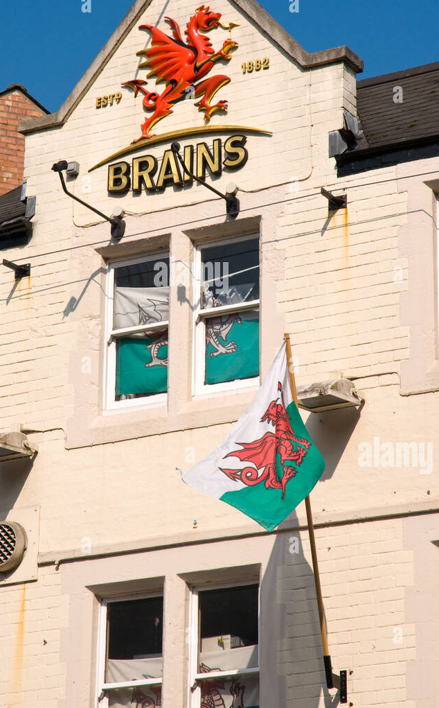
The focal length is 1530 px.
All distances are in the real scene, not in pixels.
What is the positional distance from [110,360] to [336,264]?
267cm

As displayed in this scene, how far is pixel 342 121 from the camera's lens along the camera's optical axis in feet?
50.0

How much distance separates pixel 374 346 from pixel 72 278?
3689 millimetres

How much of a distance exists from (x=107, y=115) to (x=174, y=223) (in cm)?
171

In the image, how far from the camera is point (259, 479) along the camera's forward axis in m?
13.1

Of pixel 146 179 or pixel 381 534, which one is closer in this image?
pixel 381 534

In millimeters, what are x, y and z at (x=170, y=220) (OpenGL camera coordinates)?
(-508, 1383, -15834)

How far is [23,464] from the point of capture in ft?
51.6

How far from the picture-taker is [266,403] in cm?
1343

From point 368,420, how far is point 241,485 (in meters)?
1.61

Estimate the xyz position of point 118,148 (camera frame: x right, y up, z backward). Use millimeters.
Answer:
(-1090, 2218, -16439)

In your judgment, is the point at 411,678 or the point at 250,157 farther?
the point at 250,157

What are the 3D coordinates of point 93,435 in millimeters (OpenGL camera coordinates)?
(-1266, -816, -15370)

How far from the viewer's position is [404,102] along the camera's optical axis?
16.2 m

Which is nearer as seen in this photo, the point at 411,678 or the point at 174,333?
the point at 411,678

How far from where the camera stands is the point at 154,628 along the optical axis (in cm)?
1473

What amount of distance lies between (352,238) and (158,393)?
2543 mm

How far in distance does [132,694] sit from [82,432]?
104 inches

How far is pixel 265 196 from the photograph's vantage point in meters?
15.4

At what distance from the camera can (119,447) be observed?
15191mm

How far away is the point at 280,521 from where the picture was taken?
12.9 metres
